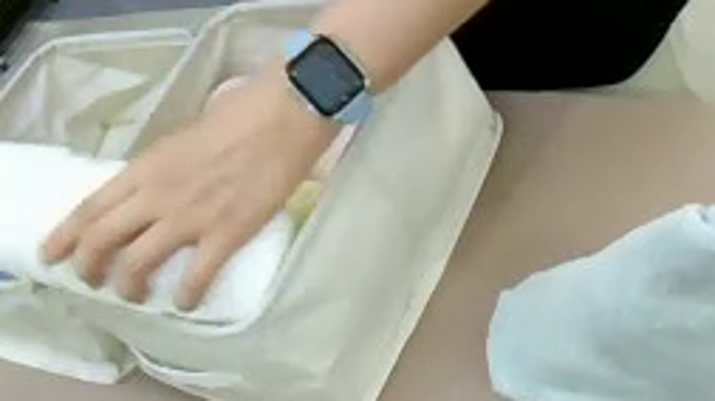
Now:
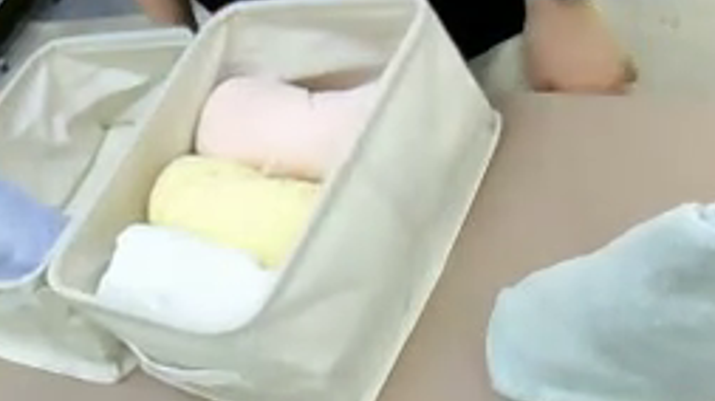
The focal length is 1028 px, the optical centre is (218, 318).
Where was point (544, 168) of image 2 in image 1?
[544, 169]
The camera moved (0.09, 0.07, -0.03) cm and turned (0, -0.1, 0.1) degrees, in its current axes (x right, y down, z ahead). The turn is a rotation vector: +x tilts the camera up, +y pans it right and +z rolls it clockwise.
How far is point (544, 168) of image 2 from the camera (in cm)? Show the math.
In image 1: (544, 169)
Lens distortion: too large to triangulate
Depth ≈ 71.1 cm
